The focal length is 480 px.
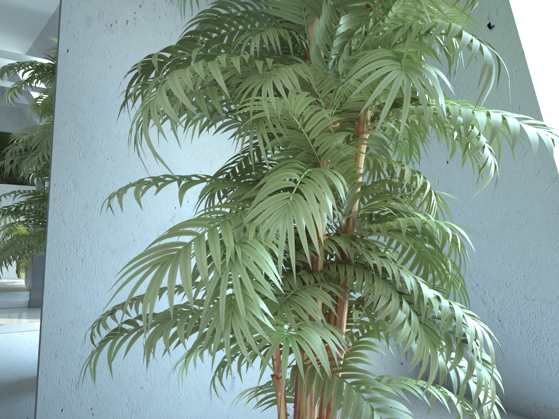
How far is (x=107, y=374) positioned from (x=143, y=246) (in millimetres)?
508

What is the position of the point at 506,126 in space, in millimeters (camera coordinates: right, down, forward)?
(412, -151, 878)

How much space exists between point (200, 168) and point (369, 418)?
1429 millimetres

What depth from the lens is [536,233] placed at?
1.84m

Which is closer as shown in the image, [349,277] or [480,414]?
[349,277]

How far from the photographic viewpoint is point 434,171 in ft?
6.62

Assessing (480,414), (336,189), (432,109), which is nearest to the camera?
(432,109)

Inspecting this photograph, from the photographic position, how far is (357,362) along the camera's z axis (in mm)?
1121

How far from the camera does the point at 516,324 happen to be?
2.19 metres

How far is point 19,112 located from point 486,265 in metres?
1.95

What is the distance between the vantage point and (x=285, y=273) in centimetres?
113

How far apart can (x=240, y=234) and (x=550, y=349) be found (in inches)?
75.8

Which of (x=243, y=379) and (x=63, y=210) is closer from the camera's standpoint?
(x=63, y=210)

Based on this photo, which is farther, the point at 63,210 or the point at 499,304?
the point at 499,304

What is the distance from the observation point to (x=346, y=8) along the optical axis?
1.00 m

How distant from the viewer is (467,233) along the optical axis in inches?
82.1

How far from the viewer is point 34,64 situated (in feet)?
5.62

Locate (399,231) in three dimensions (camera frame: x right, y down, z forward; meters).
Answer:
(0.27, 0.05, 1.07)

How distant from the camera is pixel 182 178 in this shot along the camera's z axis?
1.03 metres

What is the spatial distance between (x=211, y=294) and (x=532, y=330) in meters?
1.94

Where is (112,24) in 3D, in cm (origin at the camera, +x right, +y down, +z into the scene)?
(-64, -71, 186)

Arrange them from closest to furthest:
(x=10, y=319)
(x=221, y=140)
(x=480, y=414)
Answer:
(x=10, y=319) → (x=221, y=140) → (x=480, y=414)

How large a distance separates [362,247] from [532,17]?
1052 millimetres
